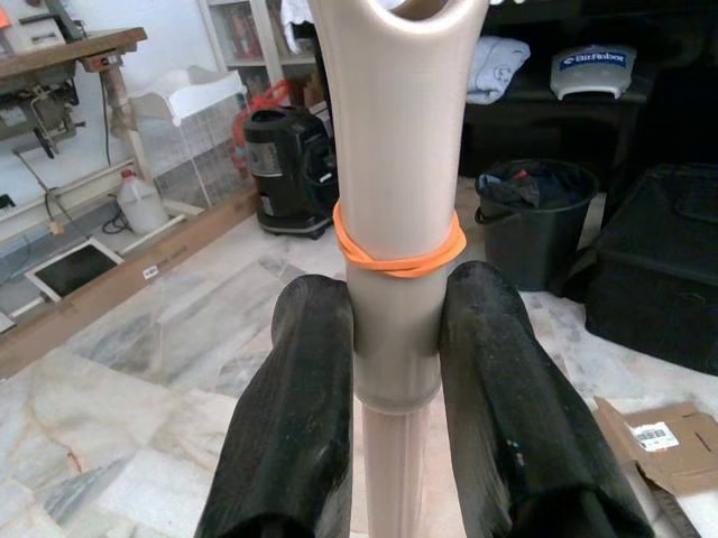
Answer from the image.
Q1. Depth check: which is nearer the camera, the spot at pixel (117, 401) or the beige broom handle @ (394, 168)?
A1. beige broom handle @ (394, 168)

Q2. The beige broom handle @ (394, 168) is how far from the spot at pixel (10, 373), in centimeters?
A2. 154

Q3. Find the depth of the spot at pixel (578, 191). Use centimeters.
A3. 108

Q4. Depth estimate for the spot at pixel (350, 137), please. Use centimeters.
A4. 7

